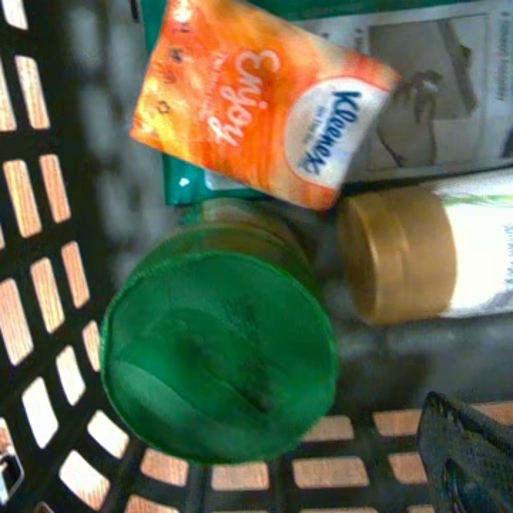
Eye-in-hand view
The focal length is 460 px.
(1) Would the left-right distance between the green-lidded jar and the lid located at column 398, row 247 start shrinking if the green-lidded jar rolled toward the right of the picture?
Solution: yes
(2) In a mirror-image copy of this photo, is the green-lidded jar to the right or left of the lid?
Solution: right
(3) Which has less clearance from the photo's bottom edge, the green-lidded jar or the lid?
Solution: the green-lidded jar
